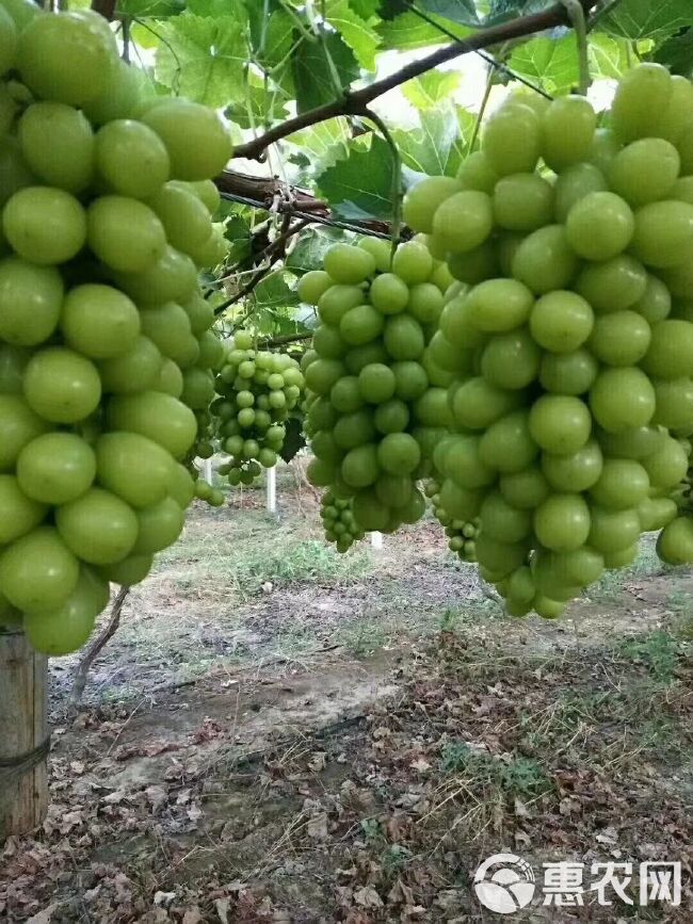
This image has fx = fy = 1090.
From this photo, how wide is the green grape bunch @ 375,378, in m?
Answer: 0.101 meters.
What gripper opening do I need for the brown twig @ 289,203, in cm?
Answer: 2.4 centimeters.
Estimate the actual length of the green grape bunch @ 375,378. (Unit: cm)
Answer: 19.9 centimeters.
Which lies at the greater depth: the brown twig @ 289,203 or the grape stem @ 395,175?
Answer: The brown twig.
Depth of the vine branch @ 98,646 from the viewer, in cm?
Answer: 156.6 centimeters.
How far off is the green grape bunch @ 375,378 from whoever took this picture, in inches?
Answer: 28.7 inches.
